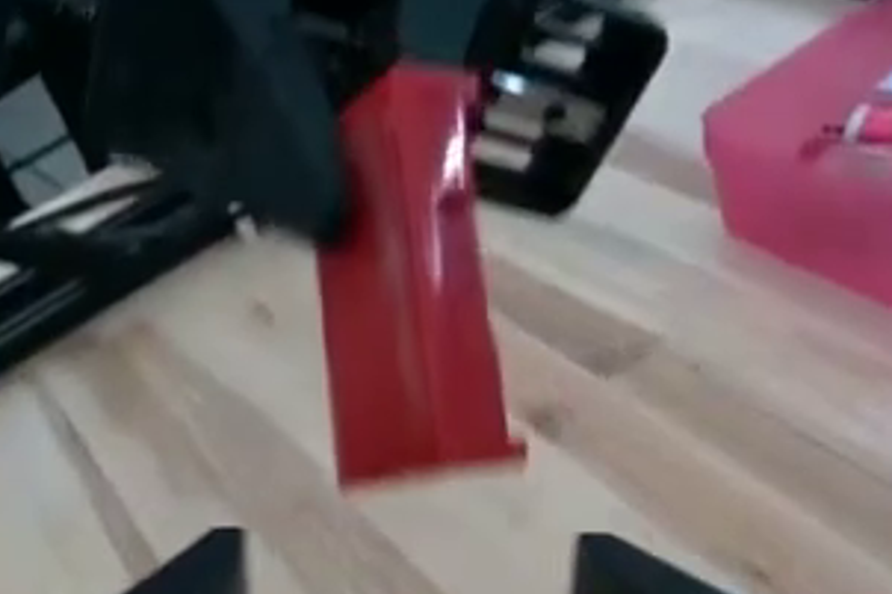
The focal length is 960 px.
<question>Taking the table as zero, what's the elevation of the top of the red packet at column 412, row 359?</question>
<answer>10.8 inches</answer>
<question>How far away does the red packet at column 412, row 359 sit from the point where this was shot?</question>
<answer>5.6 inches</answer>
